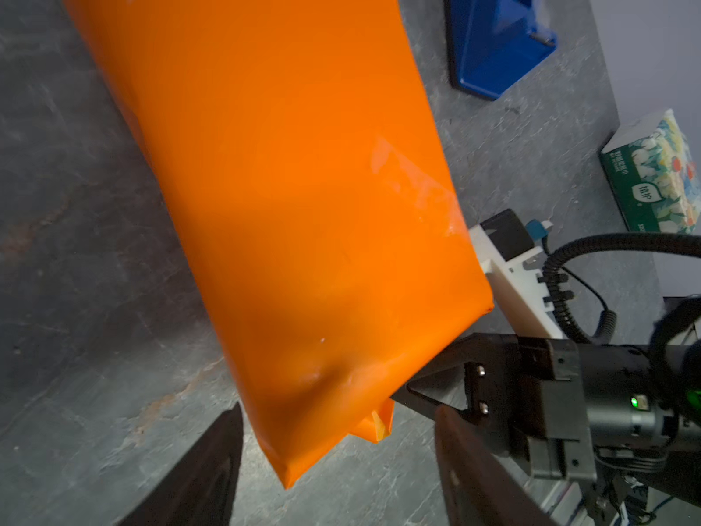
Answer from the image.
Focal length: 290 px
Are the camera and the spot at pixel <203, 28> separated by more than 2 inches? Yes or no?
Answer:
yes
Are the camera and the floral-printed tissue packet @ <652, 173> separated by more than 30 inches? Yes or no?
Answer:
no
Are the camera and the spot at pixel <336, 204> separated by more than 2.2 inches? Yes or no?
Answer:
yes
